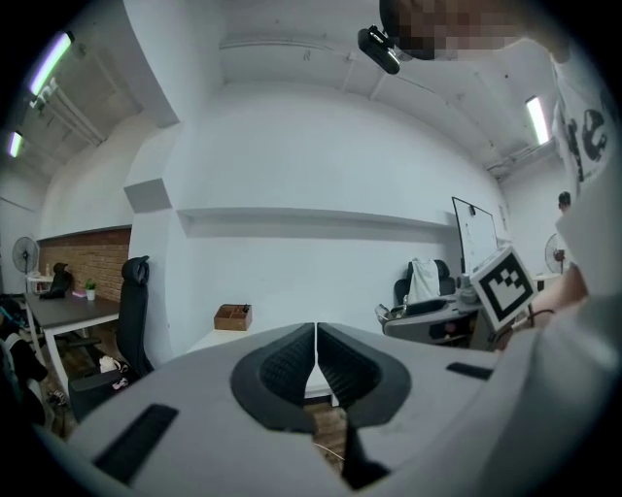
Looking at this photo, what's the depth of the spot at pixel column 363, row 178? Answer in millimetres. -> Roughly 982 mm from the viewpoint.
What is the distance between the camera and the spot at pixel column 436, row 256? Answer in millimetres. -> I'd say 1218 mm.
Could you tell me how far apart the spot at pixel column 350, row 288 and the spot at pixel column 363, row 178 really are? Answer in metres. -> Close to 0.817 m.
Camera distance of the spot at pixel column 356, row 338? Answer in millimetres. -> About 79 mm from the camera.
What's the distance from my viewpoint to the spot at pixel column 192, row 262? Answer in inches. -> Around 33.5 in.
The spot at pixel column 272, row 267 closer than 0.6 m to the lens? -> no
